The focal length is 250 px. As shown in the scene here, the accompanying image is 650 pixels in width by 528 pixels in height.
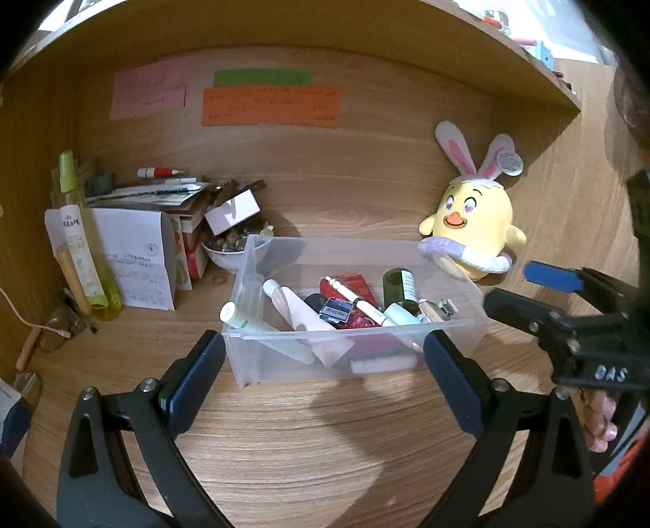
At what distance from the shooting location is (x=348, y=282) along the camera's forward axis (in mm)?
308

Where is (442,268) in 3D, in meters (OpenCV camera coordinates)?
(0.162, 0.008, 0.317)

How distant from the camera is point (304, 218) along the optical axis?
41.8 cm

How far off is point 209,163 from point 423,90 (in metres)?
0.376

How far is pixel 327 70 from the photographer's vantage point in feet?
0.969

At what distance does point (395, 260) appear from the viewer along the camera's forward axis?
1.124ft

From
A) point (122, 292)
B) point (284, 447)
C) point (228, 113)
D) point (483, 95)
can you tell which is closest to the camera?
point (284, 447)

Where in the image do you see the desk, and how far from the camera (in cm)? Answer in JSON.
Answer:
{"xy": [325, 438], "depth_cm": 16.8}

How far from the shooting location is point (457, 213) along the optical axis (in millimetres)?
354

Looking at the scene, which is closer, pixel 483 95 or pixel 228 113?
pixel 228 113

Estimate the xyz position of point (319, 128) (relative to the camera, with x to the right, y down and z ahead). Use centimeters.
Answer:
(-0.8, -20.7, 34.5)

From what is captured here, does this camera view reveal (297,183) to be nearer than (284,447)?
No

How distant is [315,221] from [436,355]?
35.5 centimetres

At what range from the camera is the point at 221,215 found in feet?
1.018

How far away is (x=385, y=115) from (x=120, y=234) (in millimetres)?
415

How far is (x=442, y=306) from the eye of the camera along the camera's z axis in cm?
28.2

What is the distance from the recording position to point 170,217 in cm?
25.9

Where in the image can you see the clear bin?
(362, 367)

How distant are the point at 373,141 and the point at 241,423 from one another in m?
0.417
